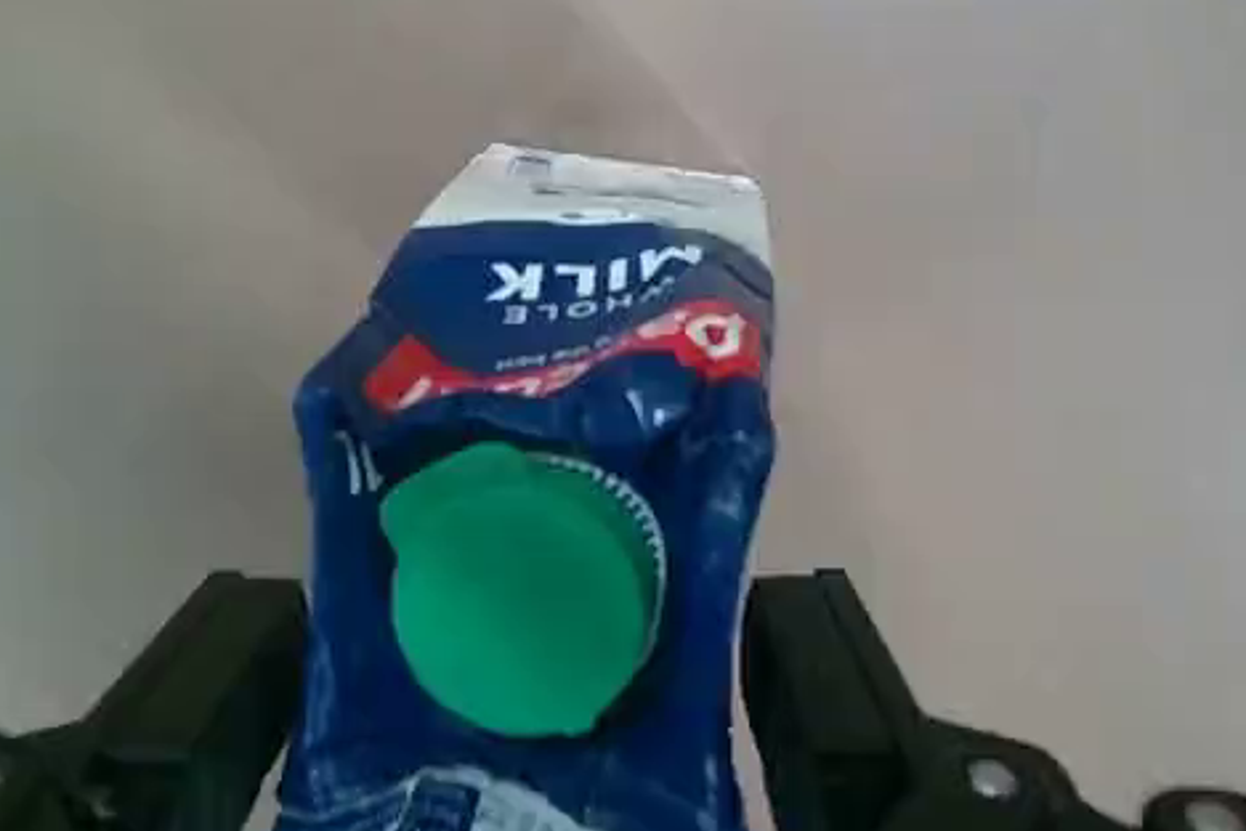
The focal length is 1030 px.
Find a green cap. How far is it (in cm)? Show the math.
Pixel: (527, 558)
Endpoints: (522, 452), (522, 736)
Span in the image = 736 − 452 = 284 px
Real span ≈ 3.4 cm
Depth = focal length × real span ÷ span in the image = 1030 × 3.4 ÷ 284 = 12.3 cm
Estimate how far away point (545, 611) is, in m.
0.119
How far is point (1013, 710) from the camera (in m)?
0.348
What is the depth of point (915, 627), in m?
0.339
